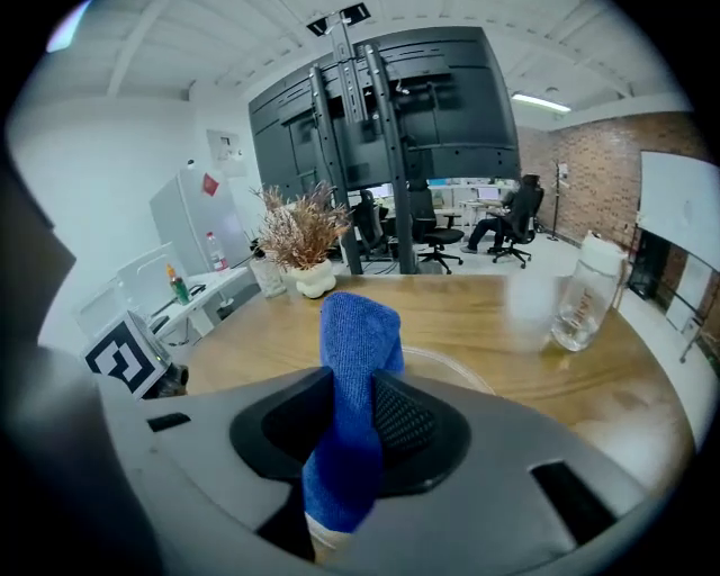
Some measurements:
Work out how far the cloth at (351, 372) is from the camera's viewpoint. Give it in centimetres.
9.7 centimetres
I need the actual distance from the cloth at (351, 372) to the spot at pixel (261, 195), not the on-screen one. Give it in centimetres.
40.0 centimetres
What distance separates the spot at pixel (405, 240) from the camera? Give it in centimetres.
55.7 centimetres
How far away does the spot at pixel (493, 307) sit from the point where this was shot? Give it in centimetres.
27.6 centimetres
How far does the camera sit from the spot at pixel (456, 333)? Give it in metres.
0.247 metres
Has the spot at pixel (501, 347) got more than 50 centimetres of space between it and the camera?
No
